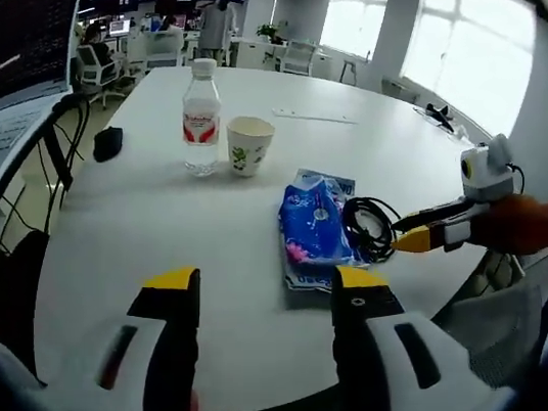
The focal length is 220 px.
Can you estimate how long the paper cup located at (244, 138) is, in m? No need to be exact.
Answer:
Roughly 0.09 meters
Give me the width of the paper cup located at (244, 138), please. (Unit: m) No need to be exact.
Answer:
Roughly 0.06 meters
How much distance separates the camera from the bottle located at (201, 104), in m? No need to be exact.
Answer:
Roughly 0.26 meters
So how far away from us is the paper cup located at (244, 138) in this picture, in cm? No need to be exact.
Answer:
Roughly 30 centimeters
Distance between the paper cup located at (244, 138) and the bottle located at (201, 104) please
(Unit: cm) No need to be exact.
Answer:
Roughly 8 centimeters
